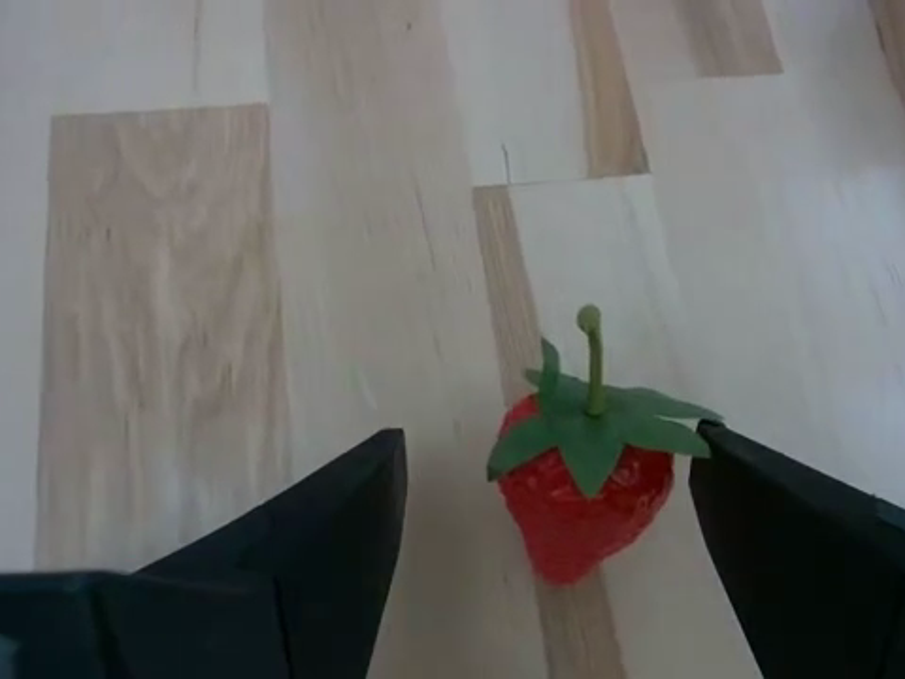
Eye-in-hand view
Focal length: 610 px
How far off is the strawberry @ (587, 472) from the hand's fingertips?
roughly 0.018m
